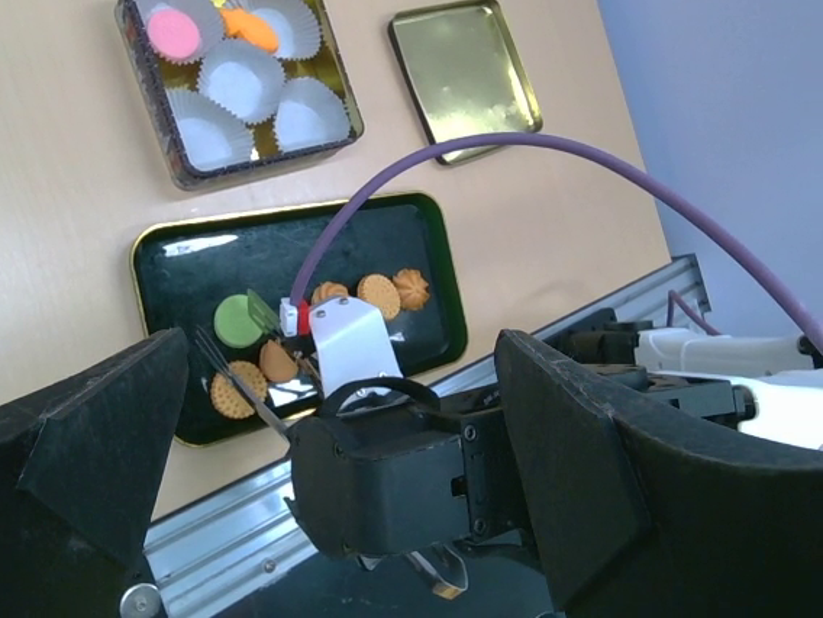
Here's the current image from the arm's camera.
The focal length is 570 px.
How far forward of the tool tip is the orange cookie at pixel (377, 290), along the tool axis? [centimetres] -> approximately 25.4 cm
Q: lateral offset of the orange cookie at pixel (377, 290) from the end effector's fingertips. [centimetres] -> right: 2.0 cm
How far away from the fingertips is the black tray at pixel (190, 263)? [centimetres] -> approximately 35.8 cm
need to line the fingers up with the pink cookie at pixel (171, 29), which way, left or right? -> left
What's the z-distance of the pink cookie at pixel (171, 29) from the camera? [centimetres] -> approximately 47.6 cm
